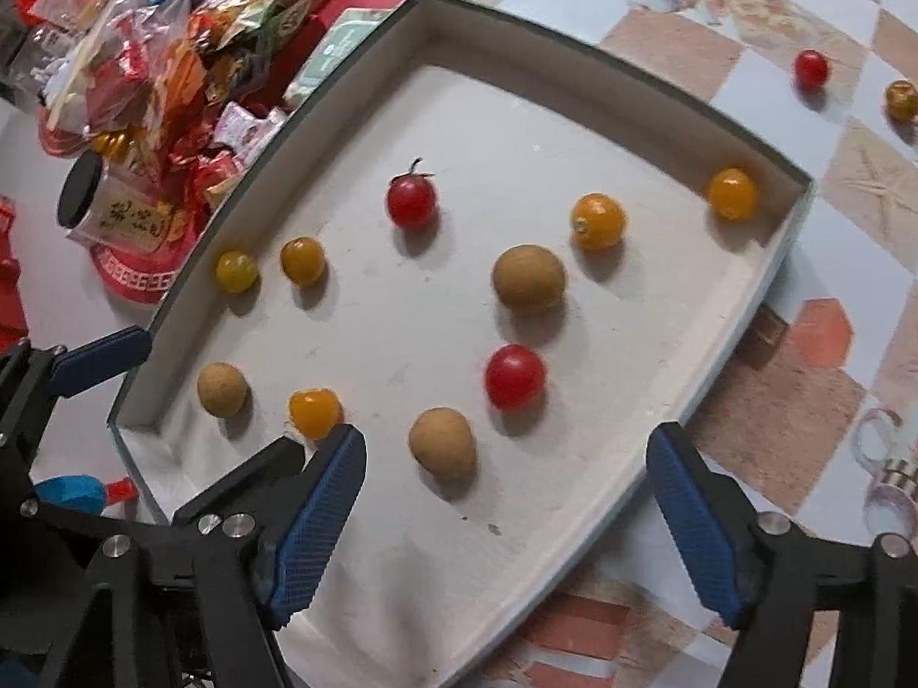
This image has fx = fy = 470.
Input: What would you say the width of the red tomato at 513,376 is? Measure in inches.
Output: About 0.9 inches
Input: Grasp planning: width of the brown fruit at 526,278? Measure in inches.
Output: About 1.0 inches
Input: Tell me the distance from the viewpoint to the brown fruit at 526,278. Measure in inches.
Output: About 6.4 inches
